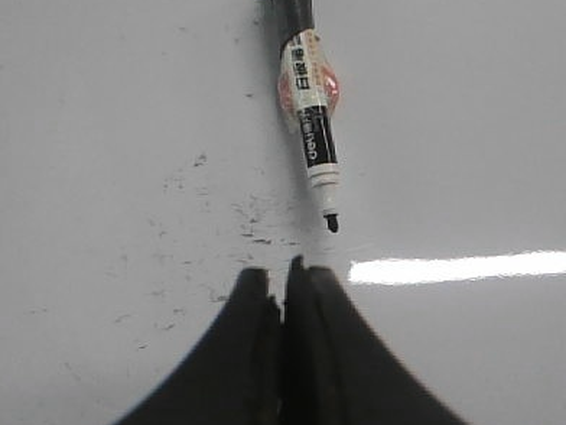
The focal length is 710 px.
Is the camera more than 8 inches away from the spot at <393, 237>? Yes or no?
Yes.
Range to the black marker? Use inches. Digits only.
12.7
Tell me the distance between the camera and the whiteboard at <2, 59>. Use inches. Digits only.
14.1
Is the spot at <12, 232> less than 30 inches out from the lens? Yes or no?
Yes.
